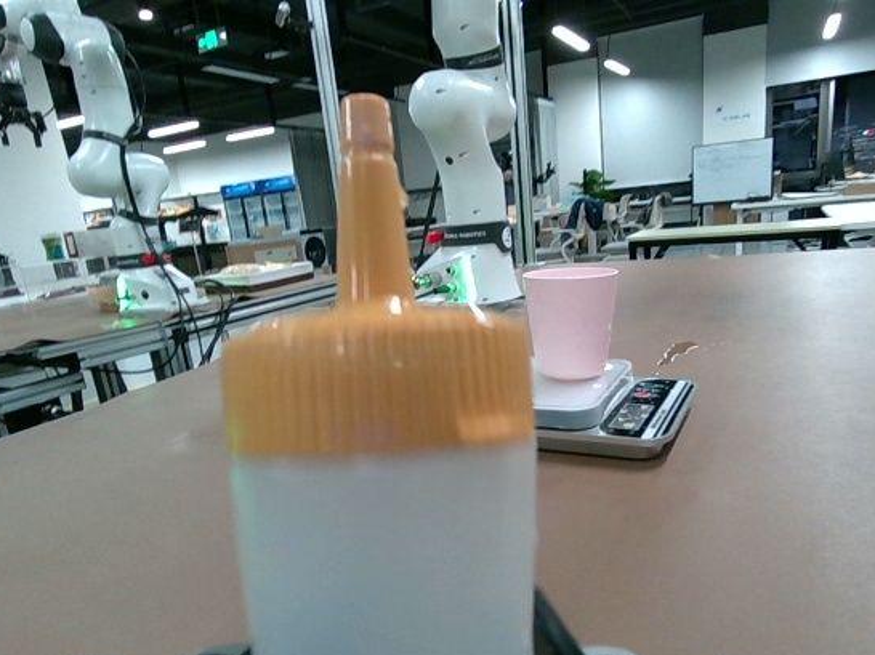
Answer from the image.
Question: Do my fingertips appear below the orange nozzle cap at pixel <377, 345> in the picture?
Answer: yes

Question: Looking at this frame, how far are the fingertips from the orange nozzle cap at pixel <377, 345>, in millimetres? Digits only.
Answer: 98

